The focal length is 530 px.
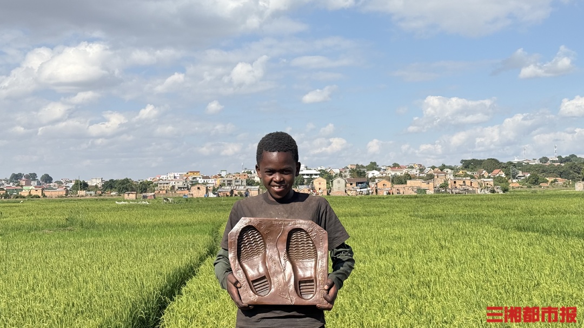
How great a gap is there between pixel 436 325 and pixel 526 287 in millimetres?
1874

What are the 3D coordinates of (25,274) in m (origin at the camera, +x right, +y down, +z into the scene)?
(-3.55, 1.48, 7.09)

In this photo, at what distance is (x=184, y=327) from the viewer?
4.67 meters

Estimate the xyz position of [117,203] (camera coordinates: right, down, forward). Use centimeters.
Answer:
(-1158, 265, 3522)

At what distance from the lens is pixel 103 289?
225 inches

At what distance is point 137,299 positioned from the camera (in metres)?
5.16

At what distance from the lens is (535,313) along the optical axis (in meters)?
4.72

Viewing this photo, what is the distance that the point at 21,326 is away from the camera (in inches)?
176

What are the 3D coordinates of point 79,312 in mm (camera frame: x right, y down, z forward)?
(-1926, 1346, 4816)

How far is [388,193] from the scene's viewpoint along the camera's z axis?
59969mm

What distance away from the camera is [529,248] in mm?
9164

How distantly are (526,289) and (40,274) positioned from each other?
5970mm

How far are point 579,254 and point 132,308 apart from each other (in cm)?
714

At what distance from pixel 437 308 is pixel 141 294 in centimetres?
290

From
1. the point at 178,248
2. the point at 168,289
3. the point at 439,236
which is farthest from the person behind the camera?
the point at 439,236

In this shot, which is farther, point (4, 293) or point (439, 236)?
point (439, 236)

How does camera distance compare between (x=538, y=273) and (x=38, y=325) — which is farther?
(x=538, y=273)

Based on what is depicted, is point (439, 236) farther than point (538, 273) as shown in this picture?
Yes

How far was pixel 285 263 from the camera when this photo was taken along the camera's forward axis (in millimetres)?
2223

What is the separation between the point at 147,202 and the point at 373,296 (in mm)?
33773

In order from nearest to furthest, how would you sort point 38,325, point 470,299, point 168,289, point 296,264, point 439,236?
point 296,264 < point 38,325 < point 470,299 < point 168,289 < point 439,236

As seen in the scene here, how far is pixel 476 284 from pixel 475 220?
462 inches

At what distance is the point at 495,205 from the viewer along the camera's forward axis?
2638cm
